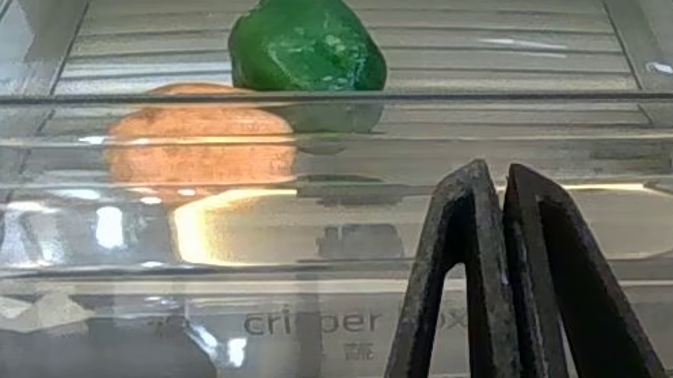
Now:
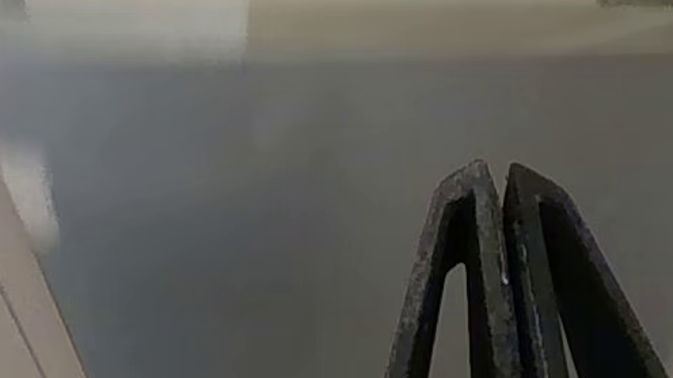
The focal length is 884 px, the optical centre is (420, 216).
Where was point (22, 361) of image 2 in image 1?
out of view
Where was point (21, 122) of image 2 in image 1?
out of view
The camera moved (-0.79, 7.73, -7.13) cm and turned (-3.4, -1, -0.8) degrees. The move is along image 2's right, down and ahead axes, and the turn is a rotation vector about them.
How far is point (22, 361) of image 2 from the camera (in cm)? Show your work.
Same point in image 1: out of view, so can't triangulate
Depth ≈ 100.5 cm
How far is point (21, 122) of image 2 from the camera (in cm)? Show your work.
Same point in image 1: out of view, so can't triangulate
Depth ≈ 65.6 cm
